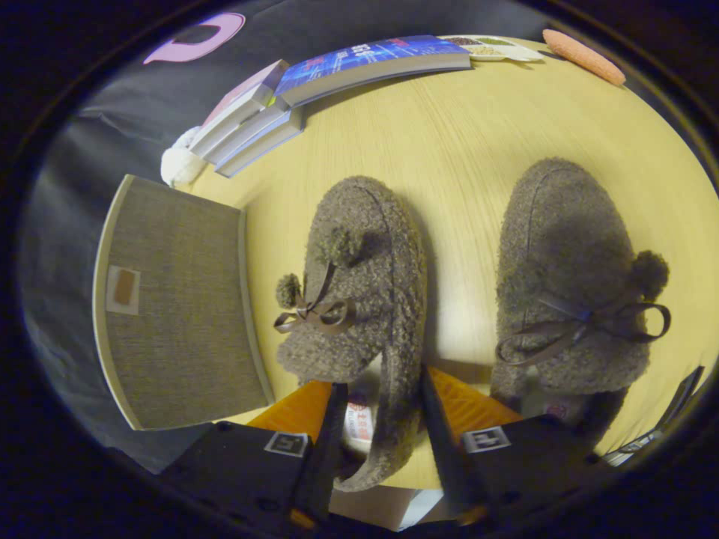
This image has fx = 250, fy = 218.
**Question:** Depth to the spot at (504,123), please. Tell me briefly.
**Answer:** 162 mm from the camera.

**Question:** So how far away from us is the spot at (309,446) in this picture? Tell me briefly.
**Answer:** The camera is 60 mm from the spot at (309,446).

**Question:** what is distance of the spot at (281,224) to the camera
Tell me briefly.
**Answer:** Around 259 mm.

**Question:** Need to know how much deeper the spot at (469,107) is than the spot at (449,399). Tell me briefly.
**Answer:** It's 90 mm deeper.

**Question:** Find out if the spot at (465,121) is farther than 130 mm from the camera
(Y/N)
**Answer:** Y.

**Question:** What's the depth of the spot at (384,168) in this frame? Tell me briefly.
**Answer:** Roughly 211 mm.

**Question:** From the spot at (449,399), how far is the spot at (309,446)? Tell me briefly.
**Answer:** It comes to 65 mm.

